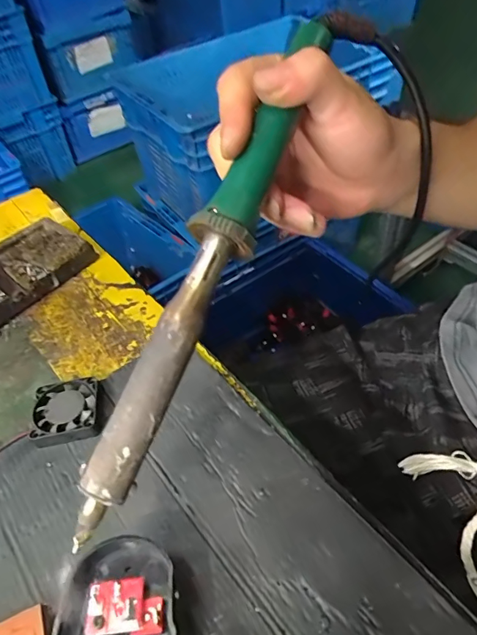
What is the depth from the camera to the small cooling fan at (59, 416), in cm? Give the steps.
Edge pixels: (32, 412), (97, 412)
True span across the view ≈ 4.2 cm
Apparent span = 97 - 32 = 65 px
Focal length ≈ 450 px
Depth = focal length × true span / apparent span = 450 × 4.2 / 65 = 29.1 cm
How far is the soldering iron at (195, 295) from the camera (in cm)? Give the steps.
Edge pixels: (309, 20), (88, 540)
True span across the view ≈ 25.4 cm
Apparent span = √((309 - 88)² + (540 - 20)²) = 565 px
Depth = focal length × true span / apparent span = 450 × 25.4 / 565 = 20.2 cm
